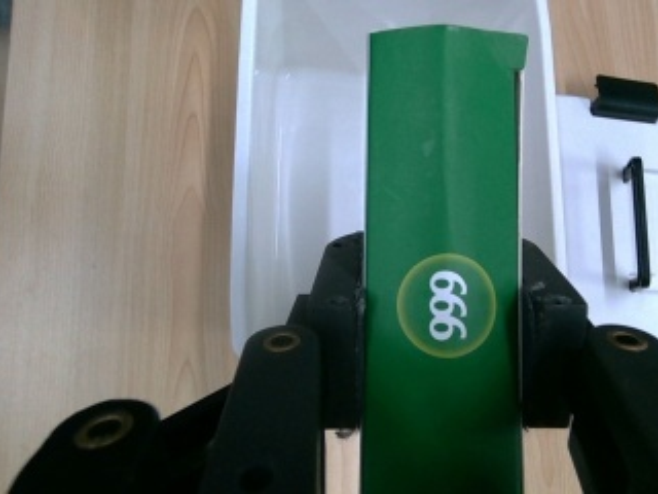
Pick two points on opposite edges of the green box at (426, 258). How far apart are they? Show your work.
Physical span ≈ 2.8 cm
Endpoints: (366, 258), (516, 260)
Apparent span = sqrt((516 - 366)^2 + (260 - 258)^2) = 150 px
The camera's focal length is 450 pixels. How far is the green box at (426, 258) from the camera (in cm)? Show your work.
Distance = focal length * physical span / apparent span = 450 * 2.8 / 150 = 8.4 cm
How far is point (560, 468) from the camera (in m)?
0.365
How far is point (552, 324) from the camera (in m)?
0.076
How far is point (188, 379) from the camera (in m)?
0.315
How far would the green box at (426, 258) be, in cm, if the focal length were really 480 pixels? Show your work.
Distance = focal length * physical span / apparent span = 480 * 2.8 / 150 = 9.0 cm
